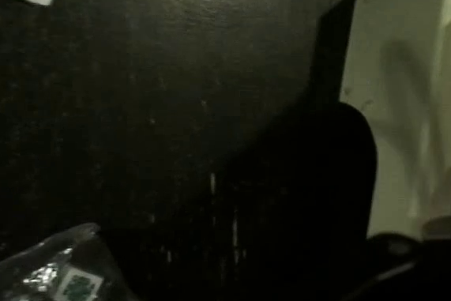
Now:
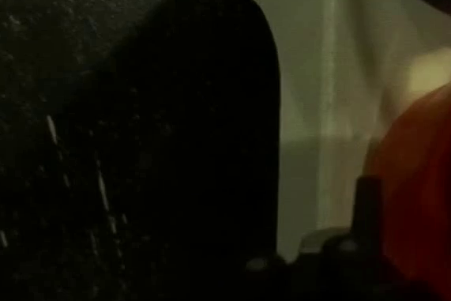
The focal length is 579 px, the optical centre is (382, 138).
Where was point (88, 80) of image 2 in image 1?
[239, 151]
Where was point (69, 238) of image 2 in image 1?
[209, 262]
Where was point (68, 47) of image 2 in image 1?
[232, 127]
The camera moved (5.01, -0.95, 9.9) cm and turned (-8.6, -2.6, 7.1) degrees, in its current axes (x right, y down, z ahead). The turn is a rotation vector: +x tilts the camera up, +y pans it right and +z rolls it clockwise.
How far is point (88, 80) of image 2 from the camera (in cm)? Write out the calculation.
In image 1: (239, 151)
Lens distortion: small
Without the rotation = (239, 151) rotated by (8.6, 2.6, -7.1) degrees = (263, 80)
Parallax in x = 263 - 88 = 175 px
Pixels from centre = 263 - 382 = -119 px
Depth = (focal length * move right - pixels from centre * move ahead) / parallax = (579 * 5.01 - (-119) * 9.9) / 175 = (2900.79 - (-1178.1)) / 175 = 4078.89 / 175 = 23.3 cm
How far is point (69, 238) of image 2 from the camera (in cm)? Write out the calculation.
In image 1: (209, 262)
Lens distortion: small
Without the rotation = (209, 262) rotated by (8.6, 2.6, -7.1) degrees = (252, 191)
Parallax in x = 252 - 69 = 183 px
Pixels from centre = 252 - 382 = -130 px
Depth = (focal length * move right - pixels from centre * move ahead) / parallax = (579 * 5.01 - (-130) * 9.9) / 183 = (2900.79 - (-1287)) / 183 = 4187.79 / 183 = 22.9 cm
